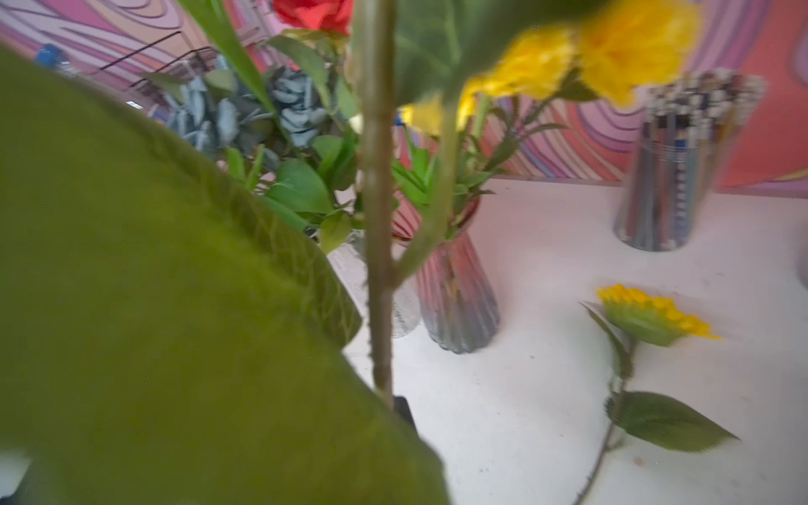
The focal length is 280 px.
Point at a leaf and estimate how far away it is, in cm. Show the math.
Position in the image: (657, 419)
Opposite edges: (662, 447), (679, 401)
Apparent size = √((679 − 662)² + (447 − 401)²) = 49 px
Physical size ≈ 4.4 cm
Distance from the camera = focal length × physical size / apparent size = 280 × 4.4 / 49 = 25.1 cm
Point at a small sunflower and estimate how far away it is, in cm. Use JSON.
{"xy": [649, 318], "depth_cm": 29.6}
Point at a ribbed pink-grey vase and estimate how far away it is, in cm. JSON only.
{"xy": [455, 293], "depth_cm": 32.1}
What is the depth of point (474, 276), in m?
0.320
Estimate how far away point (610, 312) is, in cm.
32.5
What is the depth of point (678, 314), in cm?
29.1
